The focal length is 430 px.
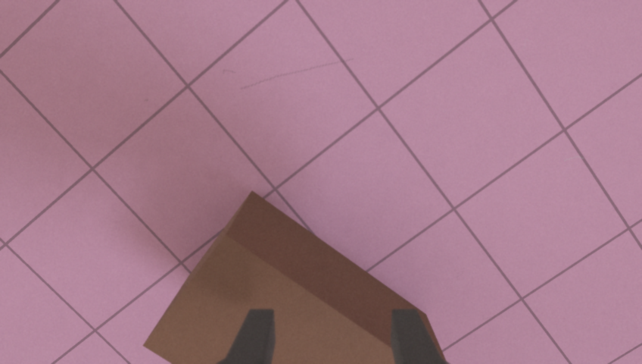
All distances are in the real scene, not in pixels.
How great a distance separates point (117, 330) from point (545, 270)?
16.7cm

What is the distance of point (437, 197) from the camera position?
155 millimetres

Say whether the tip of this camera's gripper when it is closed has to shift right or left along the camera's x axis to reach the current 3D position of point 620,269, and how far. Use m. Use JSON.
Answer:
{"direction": "right", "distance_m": 0.110}

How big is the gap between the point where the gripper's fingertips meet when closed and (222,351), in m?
0.036

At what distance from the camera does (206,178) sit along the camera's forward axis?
15.4 cm

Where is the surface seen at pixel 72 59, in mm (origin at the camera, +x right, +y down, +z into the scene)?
(-83, -41, 144)

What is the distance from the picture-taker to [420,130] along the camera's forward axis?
15.0 cm

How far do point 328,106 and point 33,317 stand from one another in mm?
140

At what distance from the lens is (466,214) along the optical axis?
15.7cm

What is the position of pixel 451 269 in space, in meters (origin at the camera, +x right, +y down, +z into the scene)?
(0.050, 0.033, 0.162)

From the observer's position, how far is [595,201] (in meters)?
0.156

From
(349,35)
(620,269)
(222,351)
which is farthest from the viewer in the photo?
(620,269)

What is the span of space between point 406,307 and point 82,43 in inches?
5.69

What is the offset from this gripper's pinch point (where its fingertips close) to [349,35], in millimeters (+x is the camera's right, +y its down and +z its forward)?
(7, -84, 37)

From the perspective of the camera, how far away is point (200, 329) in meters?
0.119

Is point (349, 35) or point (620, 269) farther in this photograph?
point (620, 269)

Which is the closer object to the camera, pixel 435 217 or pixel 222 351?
pixel 222 351

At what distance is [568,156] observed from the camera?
152 mm

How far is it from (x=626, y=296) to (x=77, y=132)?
212mm

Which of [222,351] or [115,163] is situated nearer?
[222,351]

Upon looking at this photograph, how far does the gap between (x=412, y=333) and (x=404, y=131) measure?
0.075m

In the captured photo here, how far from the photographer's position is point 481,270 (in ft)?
0.533

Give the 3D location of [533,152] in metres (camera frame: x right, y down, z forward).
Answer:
(0.075, -0.011, 0.151)

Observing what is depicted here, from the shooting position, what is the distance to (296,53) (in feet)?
0.470

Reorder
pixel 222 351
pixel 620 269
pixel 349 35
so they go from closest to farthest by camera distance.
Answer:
pixel 222 351
pixel 349 35
pixel 620 269

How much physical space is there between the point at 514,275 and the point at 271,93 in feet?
0.370
